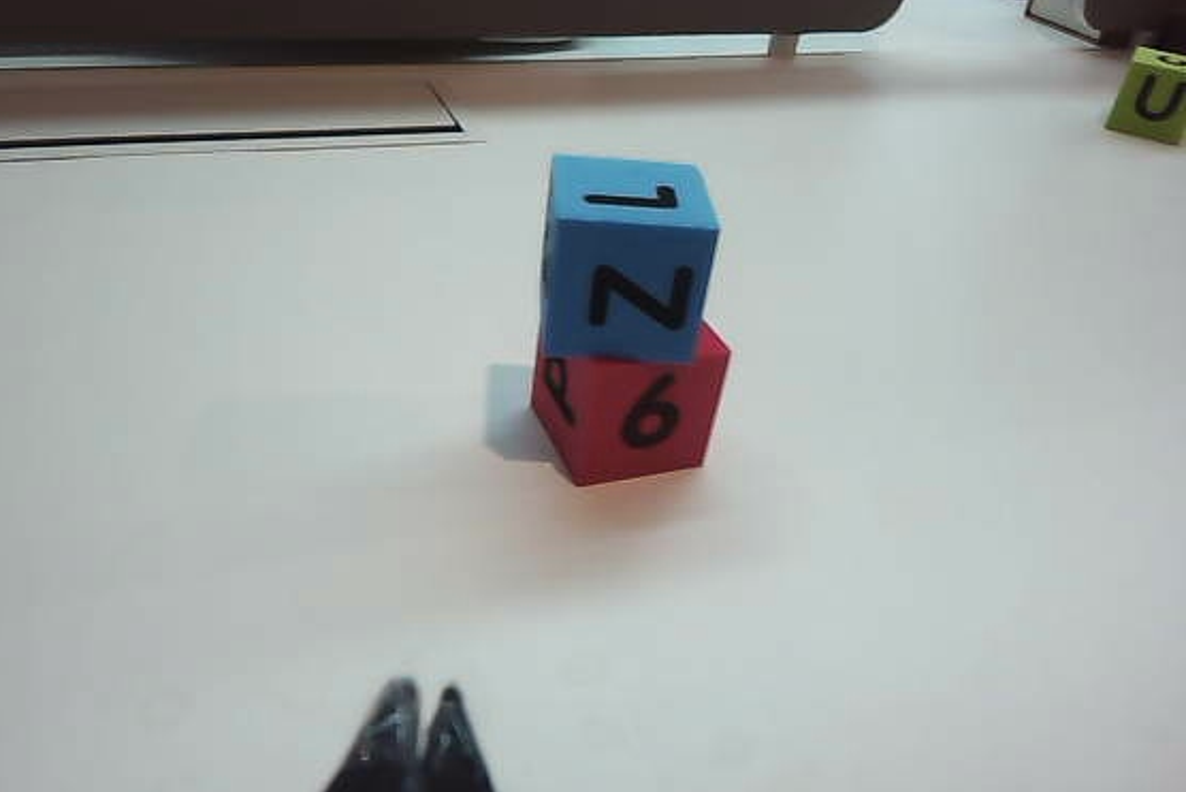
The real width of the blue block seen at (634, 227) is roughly 5 centimetres.
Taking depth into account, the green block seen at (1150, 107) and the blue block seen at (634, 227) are 61 centimetres apart.
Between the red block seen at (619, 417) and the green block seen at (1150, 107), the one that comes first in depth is the red block.
